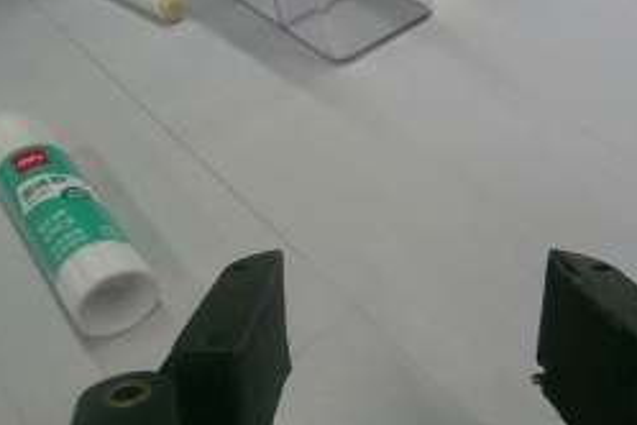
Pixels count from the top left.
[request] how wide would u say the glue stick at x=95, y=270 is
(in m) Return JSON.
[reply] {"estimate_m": 0.024}
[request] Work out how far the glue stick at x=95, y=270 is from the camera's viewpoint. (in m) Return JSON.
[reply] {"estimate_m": 0.154}
